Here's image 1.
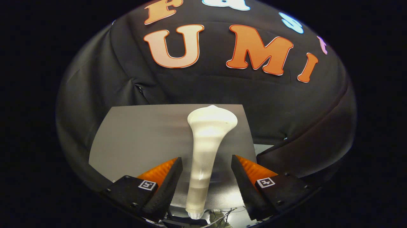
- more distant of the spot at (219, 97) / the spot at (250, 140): The spot at (219, 97).
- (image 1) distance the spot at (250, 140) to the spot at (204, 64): 516mm.
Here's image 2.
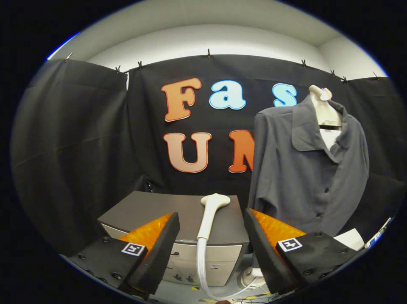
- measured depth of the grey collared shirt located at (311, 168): 271mm.
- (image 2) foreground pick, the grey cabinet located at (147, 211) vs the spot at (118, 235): The spot at (118, 235).
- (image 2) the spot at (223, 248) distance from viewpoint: 295mm.
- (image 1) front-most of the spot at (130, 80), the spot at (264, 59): The spot at (264, 59).
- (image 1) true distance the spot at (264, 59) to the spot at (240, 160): 547mm.
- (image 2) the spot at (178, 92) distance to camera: 912mm.
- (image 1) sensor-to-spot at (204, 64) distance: 518mm.
